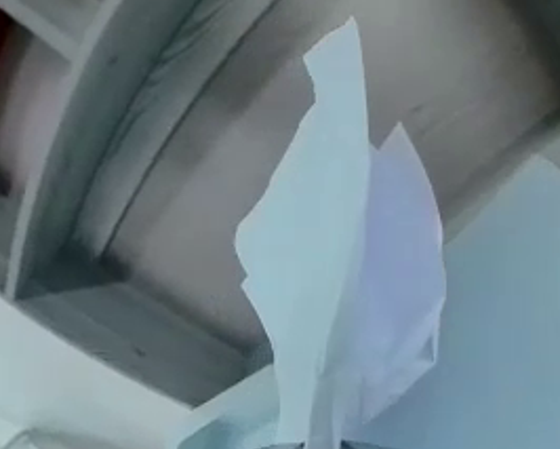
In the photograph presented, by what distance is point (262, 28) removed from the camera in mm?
295

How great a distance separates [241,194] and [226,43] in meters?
0.163

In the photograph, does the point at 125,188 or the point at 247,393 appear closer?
the point at 247,393

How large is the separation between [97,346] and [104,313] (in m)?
0.052

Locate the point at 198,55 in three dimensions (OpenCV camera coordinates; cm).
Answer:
(-8.1, -16.7, 30.8)

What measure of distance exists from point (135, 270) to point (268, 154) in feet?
0.866

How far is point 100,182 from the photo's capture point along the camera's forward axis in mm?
386

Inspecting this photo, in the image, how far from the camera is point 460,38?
0.887 ft

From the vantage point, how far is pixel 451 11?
0.260 metres

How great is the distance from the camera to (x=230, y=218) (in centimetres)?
39.8

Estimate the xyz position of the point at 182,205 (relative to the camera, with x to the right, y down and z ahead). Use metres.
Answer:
(-0.121, -0.025, 0.398)

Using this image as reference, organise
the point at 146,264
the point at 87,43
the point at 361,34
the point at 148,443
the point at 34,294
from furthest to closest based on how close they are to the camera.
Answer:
the point at 148,443 → the point at 146,264 → the point at 34,294 → the point at 361,34 → the point at 87,43

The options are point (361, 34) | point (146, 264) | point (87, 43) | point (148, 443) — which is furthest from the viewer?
point (148, 443)

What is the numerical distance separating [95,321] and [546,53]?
622mm

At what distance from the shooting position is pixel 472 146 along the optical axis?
0.314 meters

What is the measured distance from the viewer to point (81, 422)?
0.775m

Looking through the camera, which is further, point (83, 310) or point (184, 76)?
point (83, 310)

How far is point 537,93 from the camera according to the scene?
27.4 centimetres

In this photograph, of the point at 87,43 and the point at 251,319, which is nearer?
the point at 87,43

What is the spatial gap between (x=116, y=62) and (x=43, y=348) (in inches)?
26.46

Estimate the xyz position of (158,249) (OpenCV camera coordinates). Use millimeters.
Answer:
(-167, 31, 434)

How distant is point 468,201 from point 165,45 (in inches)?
13.77

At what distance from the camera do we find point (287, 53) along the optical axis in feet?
0.996
